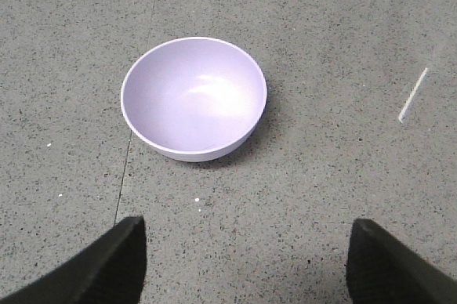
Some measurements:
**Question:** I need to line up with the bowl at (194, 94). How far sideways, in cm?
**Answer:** About 5.6 centimetres left.

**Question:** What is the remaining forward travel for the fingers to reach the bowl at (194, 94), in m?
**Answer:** I'd say 0.299 metres.

